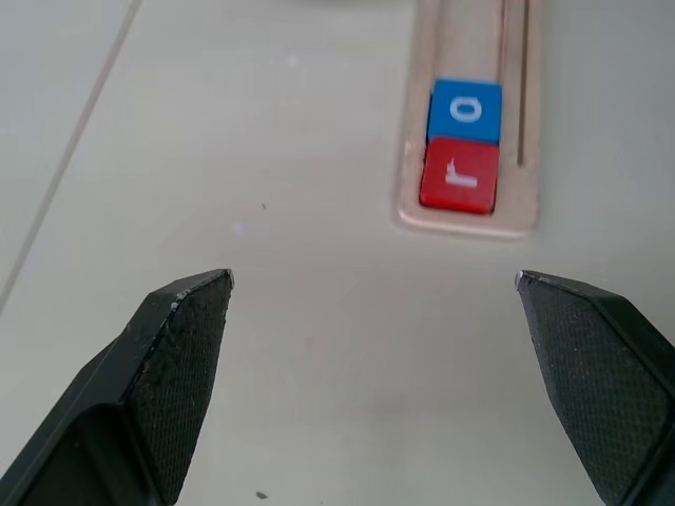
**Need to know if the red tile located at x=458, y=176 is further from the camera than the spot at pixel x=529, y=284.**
Yes.

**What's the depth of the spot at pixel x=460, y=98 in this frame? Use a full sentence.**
The camera sees the spot at pixel x=460, y=98 at a depth of 17.8 centimetres.

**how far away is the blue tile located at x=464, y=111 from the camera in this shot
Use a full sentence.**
Relative to the camera, the blue tile located at x=464, y=111 sits at a depth of 17.6 centimetres.

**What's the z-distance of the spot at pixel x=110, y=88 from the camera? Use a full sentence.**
The distance from the camera to the spot at pixel x=110, y=88 is 21.0 centimetres.

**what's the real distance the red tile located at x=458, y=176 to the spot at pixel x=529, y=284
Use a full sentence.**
The 3D distance between the red tile located at x=458, y=176 and the spot at pixel x=529, y=284 comes to 8.2 centimetres.

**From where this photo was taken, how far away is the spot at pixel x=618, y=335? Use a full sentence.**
The spot at pixel x=618, y=335 appears at a camera distance of 6.7 centimetres.

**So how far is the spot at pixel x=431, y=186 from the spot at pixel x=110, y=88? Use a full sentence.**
distance from the spot at pixel x=431, y=186 to the spot at pixel x=110, y=88 is roughly 17.0 centimetres

